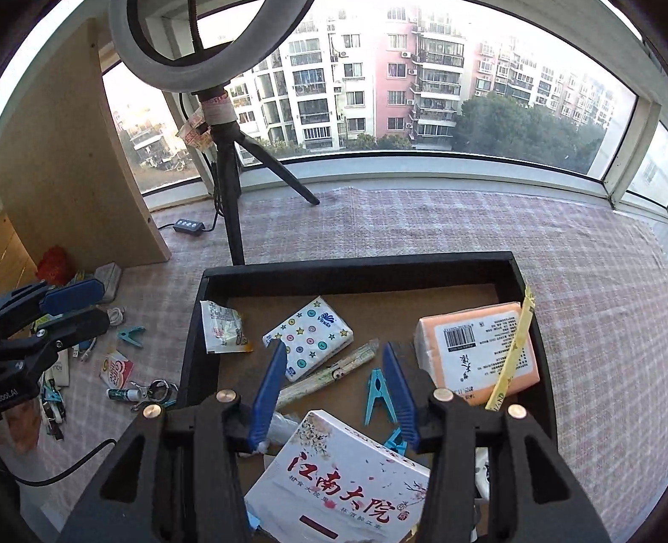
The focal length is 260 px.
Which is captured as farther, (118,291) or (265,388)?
(118,291)

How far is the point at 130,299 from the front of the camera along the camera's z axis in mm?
317

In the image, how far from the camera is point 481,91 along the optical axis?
28.7 centimetres

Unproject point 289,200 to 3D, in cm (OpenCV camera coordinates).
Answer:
(-6.8, -11.0, 38.8)

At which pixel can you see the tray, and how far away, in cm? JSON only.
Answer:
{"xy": [359, 271], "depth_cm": 25.9}

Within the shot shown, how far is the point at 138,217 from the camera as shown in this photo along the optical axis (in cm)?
28.6

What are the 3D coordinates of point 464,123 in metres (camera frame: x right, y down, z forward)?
(0.215, -0.245, 0.340)

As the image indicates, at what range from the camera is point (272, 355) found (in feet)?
0.337

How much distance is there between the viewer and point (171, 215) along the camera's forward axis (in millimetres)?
407

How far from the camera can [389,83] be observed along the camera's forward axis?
0.989 ft

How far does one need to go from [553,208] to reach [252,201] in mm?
537

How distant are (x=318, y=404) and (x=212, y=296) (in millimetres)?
161

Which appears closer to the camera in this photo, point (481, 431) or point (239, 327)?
point (481, 431)

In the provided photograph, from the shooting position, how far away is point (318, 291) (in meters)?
0.285

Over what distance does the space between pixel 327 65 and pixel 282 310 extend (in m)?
0.334

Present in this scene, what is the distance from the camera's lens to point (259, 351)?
259mm

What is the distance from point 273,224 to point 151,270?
216 millimetres

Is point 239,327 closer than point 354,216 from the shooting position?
Yes
